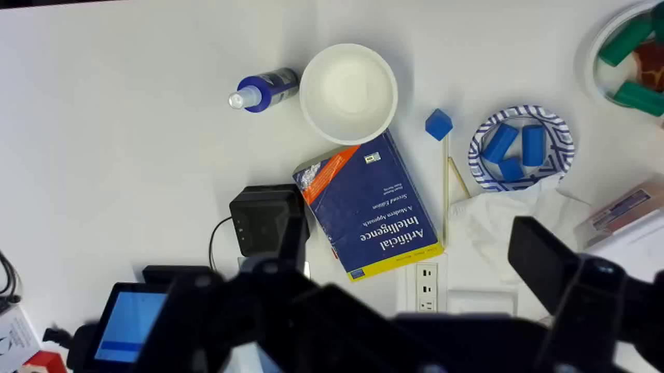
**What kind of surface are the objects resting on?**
They are resting on a plain white tabletop.

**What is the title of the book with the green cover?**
The book's cover is mostly dark blue rather than green, and its title is Artificial Intelligence.

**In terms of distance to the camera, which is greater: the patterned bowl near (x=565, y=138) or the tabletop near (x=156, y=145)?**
The tabletop.

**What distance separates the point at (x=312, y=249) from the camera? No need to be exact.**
79 centimeters.

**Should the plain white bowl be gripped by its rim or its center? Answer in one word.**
Rim

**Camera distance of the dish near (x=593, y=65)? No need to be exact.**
55 centimeters.

